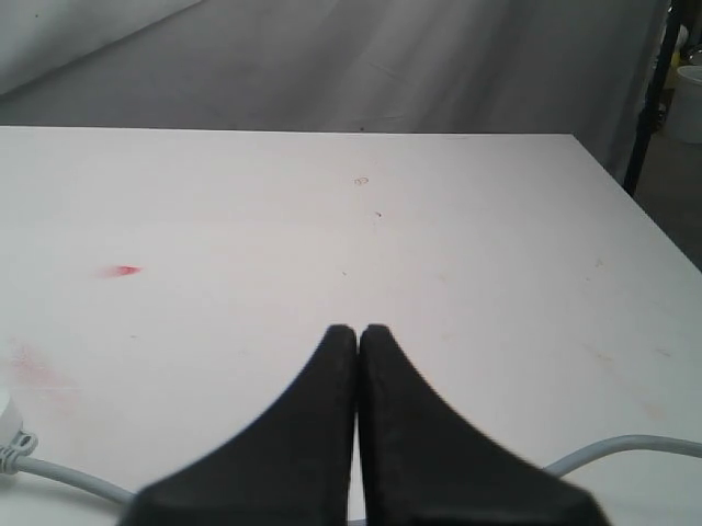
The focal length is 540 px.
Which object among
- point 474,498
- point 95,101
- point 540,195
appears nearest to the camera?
point 474,498

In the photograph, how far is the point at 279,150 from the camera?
2.066 ft

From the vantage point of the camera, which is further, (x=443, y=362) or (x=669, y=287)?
(x=669, y=287)

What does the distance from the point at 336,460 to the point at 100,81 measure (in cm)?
97.6

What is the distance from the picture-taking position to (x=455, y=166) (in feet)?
2.004

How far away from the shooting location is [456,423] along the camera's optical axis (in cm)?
7.7

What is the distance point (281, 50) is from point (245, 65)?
0.215 feet

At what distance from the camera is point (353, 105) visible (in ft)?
3.151

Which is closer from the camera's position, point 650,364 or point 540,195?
point 650,364

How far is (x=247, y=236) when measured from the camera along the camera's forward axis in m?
0.476

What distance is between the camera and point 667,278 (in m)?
0.444

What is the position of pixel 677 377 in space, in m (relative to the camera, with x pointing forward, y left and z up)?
(0.355, -0.213, -0.089)

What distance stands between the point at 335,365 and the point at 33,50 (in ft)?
3.182

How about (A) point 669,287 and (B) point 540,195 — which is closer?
(A) point 669,287

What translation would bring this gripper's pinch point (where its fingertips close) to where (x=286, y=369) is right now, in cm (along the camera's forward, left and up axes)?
(22.6, 4.2, -4.9)

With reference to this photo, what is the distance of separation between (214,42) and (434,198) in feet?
1.759

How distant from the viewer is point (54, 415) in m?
0.311

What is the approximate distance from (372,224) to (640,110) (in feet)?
2.396

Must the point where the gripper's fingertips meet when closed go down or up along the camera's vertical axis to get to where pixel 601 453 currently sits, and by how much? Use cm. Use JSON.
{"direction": "down", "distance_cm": 7.9}

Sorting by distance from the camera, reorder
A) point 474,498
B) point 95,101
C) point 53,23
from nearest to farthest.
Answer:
point 474,498 < point 53,23 < point 95,101

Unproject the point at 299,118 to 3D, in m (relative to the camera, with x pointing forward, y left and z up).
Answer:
(0.968, 0.090, 0.218)

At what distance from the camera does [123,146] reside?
62.1cm

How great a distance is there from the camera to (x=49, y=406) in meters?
0.315

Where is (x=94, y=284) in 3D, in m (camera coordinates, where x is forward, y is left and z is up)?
(0.411, 0.192, -0.033)

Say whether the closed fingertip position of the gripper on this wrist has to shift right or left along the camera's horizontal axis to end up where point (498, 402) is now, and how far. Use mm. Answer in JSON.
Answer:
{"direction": "right", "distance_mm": 89}

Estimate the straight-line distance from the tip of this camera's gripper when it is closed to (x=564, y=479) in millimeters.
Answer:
227

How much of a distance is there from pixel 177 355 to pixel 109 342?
0.158 feet
